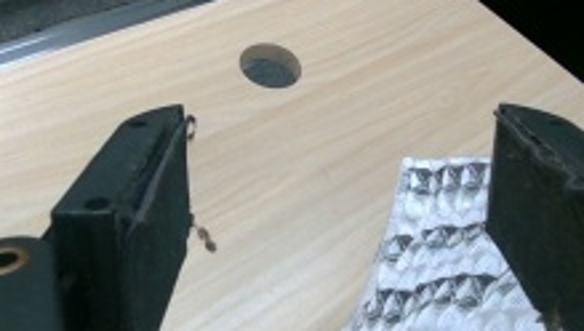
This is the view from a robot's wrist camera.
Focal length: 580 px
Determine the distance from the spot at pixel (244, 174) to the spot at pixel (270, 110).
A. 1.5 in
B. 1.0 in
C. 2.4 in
C. 2.4 in
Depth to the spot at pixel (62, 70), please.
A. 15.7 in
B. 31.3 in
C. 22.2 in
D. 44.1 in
A. 15.7 in
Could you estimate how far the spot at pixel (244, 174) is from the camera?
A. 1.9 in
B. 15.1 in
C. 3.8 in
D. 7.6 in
B. 15.1 in
